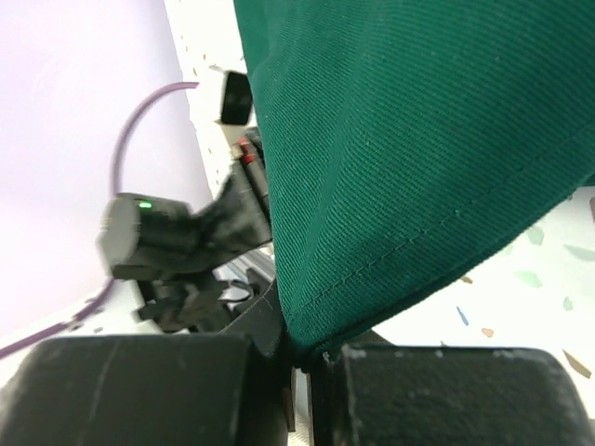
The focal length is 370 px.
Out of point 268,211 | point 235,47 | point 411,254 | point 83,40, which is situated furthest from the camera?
point 83,40

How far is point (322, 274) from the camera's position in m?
0.085

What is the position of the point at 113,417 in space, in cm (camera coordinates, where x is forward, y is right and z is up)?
(3.0, -1.6, -1.5)

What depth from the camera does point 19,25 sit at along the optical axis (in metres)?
0.538

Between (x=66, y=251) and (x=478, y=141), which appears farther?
(x=66, y=251)

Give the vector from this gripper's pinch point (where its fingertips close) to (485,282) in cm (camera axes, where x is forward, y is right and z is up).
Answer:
(8.4, 11.7, -1.6)

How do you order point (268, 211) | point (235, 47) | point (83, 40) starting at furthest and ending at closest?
point (83, 40) → point (235, 47) → point (268, 211)

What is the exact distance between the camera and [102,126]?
62.7 cm

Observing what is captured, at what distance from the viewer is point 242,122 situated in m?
0.276

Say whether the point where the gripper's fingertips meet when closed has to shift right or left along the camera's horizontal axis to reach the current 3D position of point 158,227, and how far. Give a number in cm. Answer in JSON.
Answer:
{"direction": "left", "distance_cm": 11.2}

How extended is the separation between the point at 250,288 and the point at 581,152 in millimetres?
565

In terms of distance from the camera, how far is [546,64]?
0.079 m

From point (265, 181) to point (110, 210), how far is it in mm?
133

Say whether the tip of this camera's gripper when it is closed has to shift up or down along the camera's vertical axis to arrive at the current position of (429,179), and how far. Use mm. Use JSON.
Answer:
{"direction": "up", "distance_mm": 29}

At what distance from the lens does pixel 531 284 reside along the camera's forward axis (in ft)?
0.681

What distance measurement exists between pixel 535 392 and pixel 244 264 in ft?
2.110

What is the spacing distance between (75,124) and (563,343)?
70.7 centimetres

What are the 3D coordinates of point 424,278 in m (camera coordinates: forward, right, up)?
(0.079, 0.026, -0.011)

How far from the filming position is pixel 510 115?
80 millimetres

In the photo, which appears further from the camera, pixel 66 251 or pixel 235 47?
pixel 66 251

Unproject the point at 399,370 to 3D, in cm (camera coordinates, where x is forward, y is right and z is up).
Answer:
(3.2, 0.8, -1.2)

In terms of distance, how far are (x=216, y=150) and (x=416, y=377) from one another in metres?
0.609

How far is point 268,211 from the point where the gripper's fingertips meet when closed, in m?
0.125

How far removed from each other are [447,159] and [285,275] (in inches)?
1.92

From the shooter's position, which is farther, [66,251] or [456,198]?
[66,251]

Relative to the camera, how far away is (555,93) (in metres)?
0.079

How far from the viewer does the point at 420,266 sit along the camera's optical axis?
0.079 m
